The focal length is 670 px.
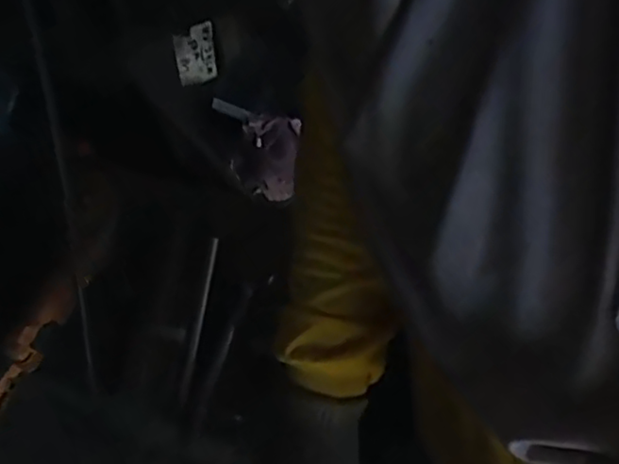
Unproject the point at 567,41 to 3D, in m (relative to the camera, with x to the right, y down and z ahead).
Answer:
(0.074, -0.054, 0.193)

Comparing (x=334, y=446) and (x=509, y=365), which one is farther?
(x=334, y=446)

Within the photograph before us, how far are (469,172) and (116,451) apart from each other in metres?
1.21

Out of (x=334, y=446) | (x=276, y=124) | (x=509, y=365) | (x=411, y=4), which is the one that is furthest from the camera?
(x=276, y=124)

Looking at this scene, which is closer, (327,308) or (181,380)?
(327,308)

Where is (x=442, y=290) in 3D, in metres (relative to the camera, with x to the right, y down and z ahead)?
(0.055, 0.024, 0.281)

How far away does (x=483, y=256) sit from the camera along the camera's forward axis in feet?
0.82

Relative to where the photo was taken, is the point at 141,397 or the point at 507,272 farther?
the point at 141,397

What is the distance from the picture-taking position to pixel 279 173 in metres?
1.29

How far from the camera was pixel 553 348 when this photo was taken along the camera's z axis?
24.9 cm

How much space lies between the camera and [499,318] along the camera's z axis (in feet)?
0.86

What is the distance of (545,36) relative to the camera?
195 mm

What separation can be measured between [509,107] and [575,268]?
58mm

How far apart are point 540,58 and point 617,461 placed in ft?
0.47

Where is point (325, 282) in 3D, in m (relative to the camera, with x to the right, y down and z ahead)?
(0.010, 0.033, 0.435)

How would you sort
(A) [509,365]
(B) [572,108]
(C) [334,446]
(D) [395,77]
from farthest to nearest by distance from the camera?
(C) [334,446]
(A) [509,365]
(D) [395,77]
(B) [572,108]

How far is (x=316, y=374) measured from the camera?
432mm

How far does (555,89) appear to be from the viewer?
0.657 ft

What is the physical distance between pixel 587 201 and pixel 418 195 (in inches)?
2.91

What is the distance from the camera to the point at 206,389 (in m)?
0.80

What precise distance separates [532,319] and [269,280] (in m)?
0.62

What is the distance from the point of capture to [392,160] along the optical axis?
273 mm

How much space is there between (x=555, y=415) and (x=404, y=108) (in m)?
0.13
